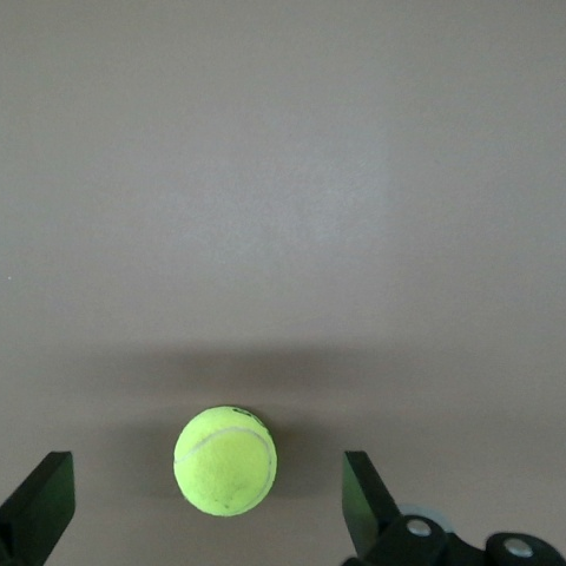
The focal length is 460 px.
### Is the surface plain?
Yes, the surface is a plain greyish colour.

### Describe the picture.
A yellow-green tennis ball sits on a plain greyish surface between the dark jaws of a gripper.

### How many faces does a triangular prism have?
A triangular prism has five faces.

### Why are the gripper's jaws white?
The gripper's jaws aren't white; they're black.

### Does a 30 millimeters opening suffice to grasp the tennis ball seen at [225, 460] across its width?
No

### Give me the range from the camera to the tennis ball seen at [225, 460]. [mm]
272 millimeters

